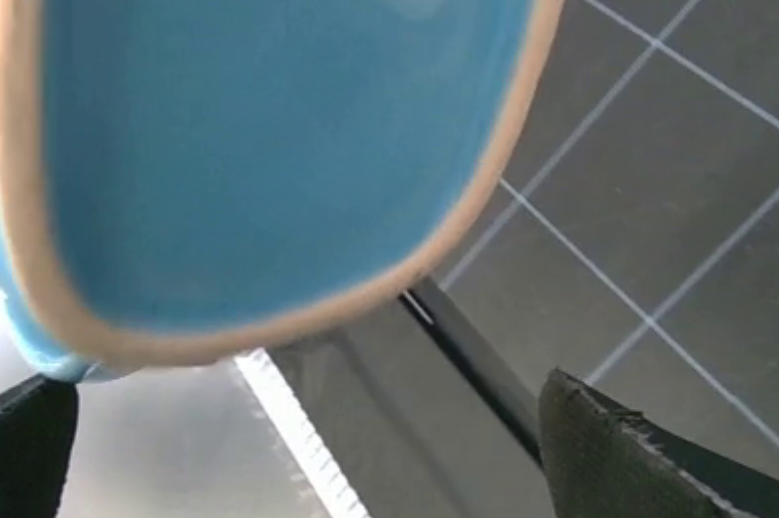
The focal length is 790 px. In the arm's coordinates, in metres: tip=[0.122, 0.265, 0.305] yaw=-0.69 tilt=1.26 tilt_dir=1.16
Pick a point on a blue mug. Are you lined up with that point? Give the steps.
Blue mug: at (193, 71)
Where the gripper would land if lowered straight down: (726, 465)
Error right in the image ≈ 0.060 m, ignoring height (the point only appears left of the landing spot because of the viewpoint)
Error up in the image ≈ 0.006 m
Image right, in the arm's axes = (cos(yaw), sin(yaw)) = (cos(-0.69), sin(-0.69)) = (0.771, -0.637)
Image up, in the arm's axes = (-sin(yaw), cos(yaw)) = (0.637, 0.771)
Move = error right × image right + error up × image up = 0.060 × (0.771, -0.637) + 0.006 × (0.637, 0.771) = (0.050, -0.034) m
Target = tip + move = (0.122, 0.265) + (0.050, -0.034) = (0.172, 0.231) m
Distance to move = √(0.050² + (-0.034)²) = 0.060 m
Lined up (within 0.02 m)? 0.060 ≥ 0.02, so no
